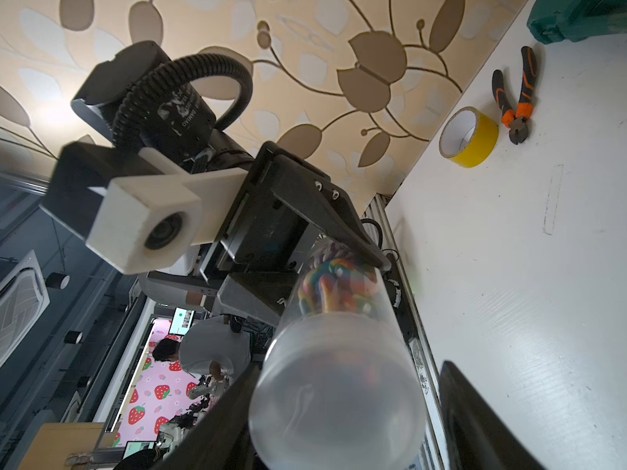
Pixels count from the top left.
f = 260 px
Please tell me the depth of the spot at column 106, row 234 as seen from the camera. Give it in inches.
It's 4.1 in away.
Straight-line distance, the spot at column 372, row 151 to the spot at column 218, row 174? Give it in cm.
Estimated: 59.2 cm.
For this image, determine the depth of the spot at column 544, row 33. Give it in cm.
That's 33.3 cm.
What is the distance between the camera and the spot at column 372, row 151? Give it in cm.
I'd say 68.2 cm.
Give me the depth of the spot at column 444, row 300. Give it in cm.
The spot at column 444, row 300 sits about 44.0 cm away.
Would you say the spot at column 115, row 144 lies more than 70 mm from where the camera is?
Yes.
